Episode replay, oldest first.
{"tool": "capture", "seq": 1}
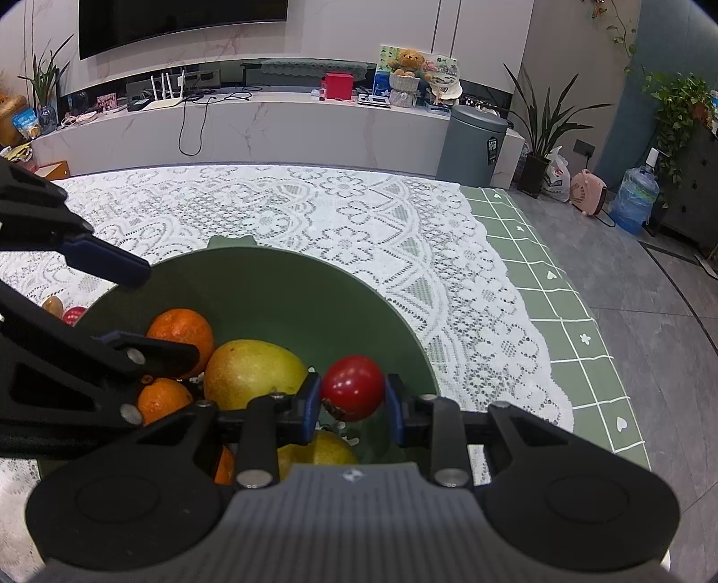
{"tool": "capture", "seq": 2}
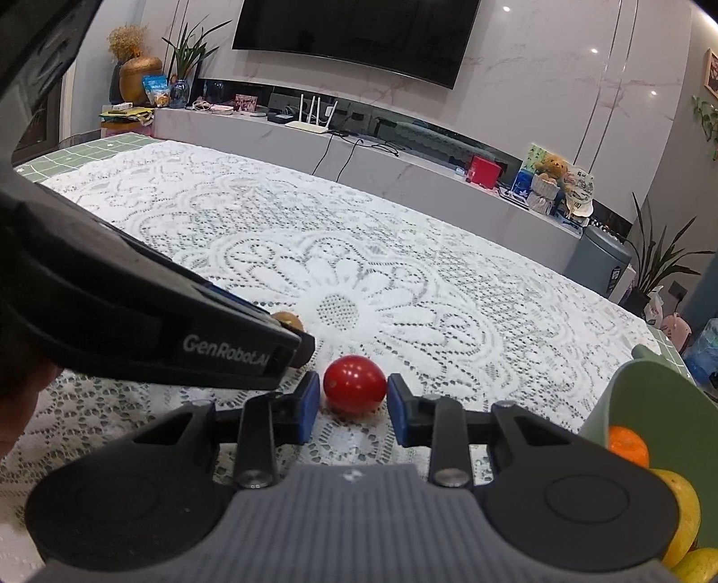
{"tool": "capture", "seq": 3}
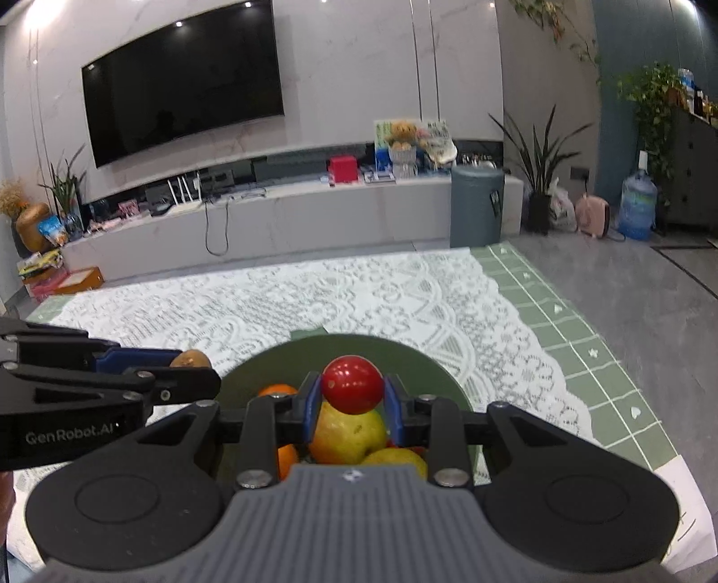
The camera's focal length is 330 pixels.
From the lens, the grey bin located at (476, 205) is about 134.6 cm away.
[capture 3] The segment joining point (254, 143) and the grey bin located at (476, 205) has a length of 117.3 cm.
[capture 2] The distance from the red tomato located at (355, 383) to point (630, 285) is 180.2 cm.
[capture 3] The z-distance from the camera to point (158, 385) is 12.3 cm.
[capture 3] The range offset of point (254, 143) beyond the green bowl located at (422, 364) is 134.4 cm.
